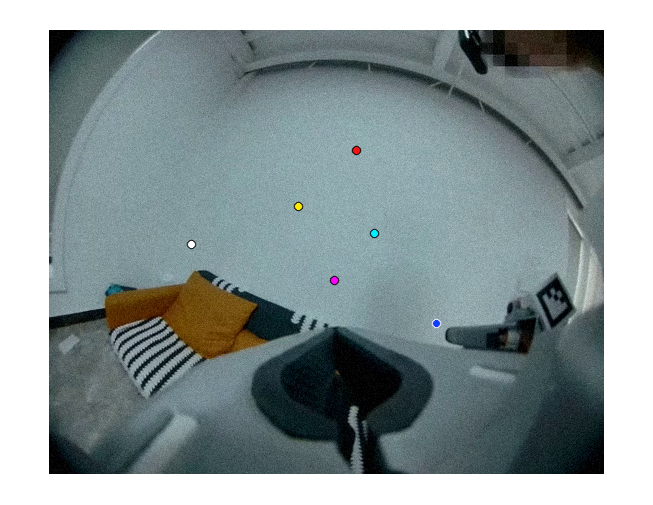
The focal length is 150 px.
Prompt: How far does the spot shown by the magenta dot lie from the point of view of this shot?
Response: 32.3 inches

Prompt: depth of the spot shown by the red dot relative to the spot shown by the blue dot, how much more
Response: 5.8 inches

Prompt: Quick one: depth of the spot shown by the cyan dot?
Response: 31.8 inches

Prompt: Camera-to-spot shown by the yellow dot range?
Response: 34.3 inches

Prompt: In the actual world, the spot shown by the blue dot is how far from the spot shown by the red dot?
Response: 47.0 inches

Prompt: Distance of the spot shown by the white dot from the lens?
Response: 35.0 inches

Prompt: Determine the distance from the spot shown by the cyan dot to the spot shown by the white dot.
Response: 50.2 inches

